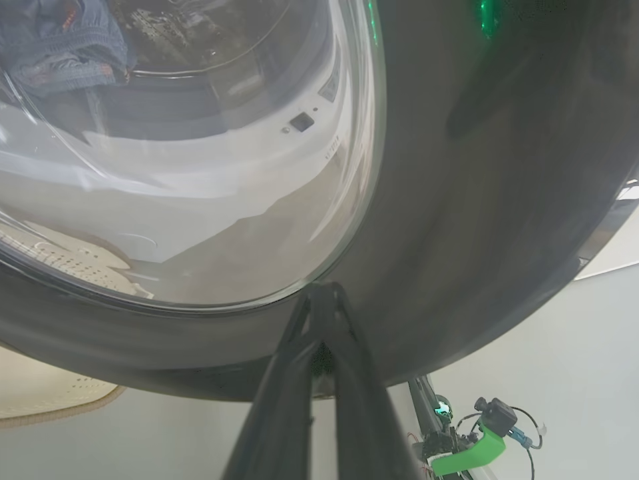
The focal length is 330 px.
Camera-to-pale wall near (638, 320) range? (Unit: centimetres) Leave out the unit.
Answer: 99.0
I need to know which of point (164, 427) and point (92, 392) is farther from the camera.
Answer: point (164, 427)
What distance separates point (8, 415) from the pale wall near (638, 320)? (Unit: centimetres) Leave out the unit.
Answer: 154.6
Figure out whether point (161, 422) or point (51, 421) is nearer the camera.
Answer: point (51, 421)
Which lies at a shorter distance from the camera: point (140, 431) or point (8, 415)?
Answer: point (8, 415)
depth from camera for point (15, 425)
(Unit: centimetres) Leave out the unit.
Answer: 40.8
